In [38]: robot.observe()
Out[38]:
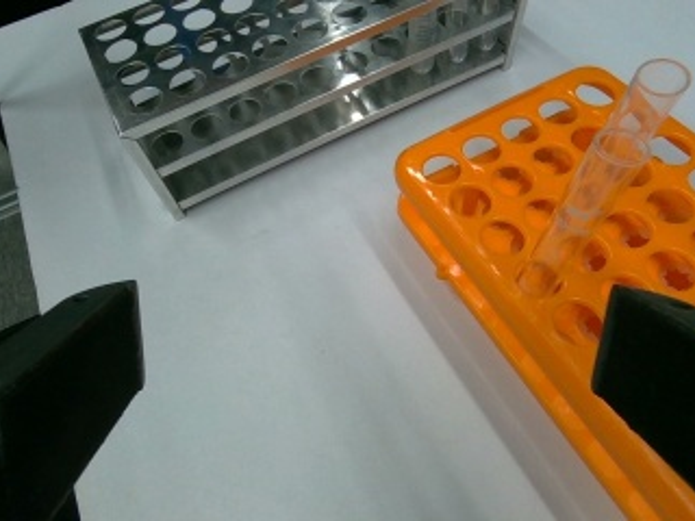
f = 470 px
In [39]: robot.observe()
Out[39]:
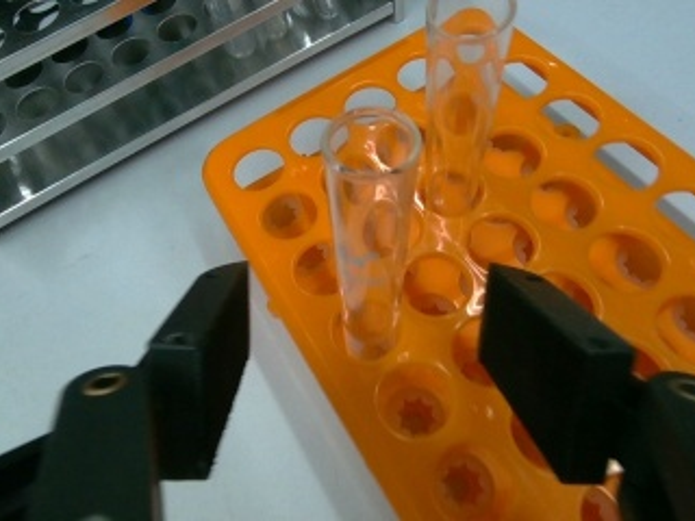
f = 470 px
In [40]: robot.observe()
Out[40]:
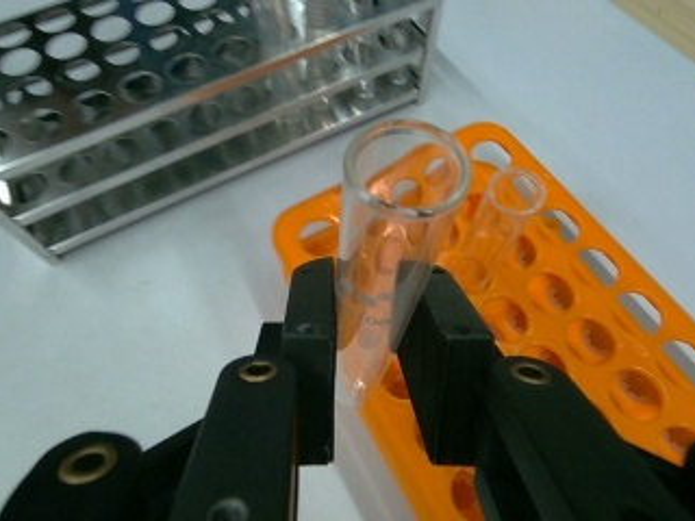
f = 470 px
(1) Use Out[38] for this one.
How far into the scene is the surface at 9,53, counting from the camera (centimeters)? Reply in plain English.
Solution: Somewhere near 38.1 centimetres.
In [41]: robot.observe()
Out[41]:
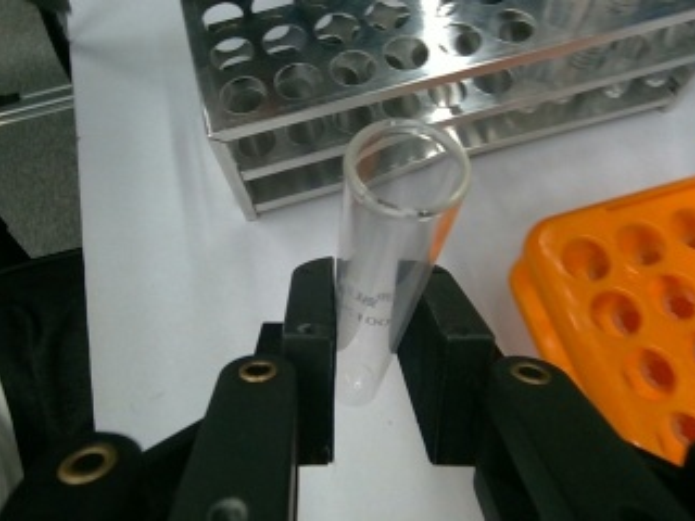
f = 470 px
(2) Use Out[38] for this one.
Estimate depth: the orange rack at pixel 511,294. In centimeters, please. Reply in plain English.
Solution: About 18.9 centimetres.
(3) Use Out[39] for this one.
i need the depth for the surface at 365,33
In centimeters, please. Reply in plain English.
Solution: 25.1 centimetres, roughly.
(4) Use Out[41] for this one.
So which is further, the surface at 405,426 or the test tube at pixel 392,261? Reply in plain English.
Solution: The surface at 405,426 is further away.
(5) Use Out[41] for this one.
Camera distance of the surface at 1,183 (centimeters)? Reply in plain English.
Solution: Roughly 104.6 centimetres from the viewpoint.
